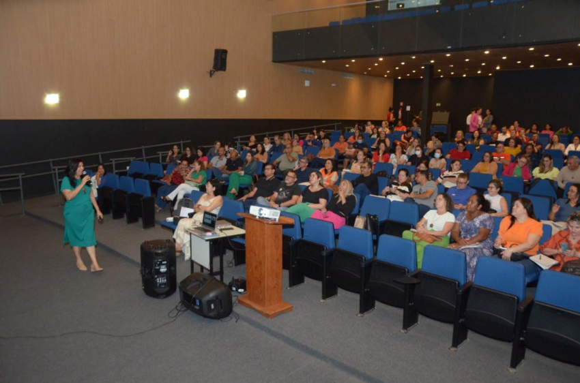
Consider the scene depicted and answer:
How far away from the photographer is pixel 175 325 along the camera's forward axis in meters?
4.29

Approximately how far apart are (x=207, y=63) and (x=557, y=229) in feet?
36.2

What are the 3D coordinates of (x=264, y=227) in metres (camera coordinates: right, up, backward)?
(-0.24, -0.34, -4.25)

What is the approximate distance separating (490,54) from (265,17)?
7.24 metres

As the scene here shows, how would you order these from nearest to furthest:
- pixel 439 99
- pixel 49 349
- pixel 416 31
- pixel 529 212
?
pixel 49 349 < pixel 529 212 < pixel 416 31 < pixel 439 99

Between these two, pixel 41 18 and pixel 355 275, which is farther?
pixel 41 18

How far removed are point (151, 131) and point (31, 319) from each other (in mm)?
8682

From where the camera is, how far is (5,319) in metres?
4.43

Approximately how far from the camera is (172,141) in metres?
13.0

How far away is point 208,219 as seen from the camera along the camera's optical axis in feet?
17.1

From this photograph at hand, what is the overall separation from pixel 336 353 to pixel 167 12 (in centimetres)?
1132

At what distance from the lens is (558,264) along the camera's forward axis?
166 inches

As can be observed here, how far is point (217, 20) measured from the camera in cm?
1362

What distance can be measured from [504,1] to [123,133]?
10130 mm

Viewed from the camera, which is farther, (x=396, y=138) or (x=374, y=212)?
(x=396, y=138)

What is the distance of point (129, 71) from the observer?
462 inches

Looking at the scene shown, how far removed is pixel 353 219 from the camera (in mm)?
6102

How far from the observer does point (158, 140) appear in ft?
41.7

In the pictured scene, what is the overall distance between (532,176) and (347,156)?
171 inches

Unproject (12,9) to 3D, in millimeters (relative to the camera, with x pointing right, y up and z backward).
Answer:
(-6007, 3953, -9688)

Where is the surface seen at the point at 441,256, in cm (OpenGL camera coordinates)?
(135, -58, -398)

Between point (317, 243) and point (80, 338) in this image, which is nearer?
point (80, 338)

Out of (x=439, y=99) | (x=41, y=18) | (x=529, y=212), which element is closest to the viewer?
(x=529, y=212)
